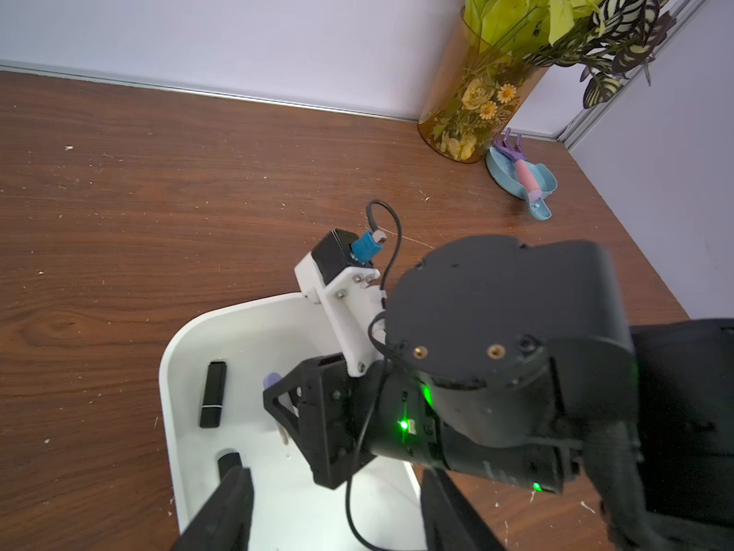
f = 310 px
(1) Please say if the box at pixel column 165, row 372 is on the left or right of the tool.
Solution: left
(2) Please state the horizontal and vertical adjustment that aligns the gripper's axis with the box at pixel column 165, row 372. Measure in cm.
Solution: left by 12.7 cm, then down by 6.3 cm
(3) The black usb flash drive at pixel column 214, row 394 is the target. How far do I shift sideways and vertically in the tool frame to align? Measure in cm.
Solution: left by 11.5 cm, then down by 11.9 cm
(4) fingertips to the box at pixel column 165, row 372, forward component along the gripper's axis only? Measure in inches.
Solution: approximately 4.5 in
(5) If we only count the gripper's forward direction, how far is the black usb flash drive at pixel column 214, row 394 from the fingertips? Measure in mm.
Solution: approximately 152 mm
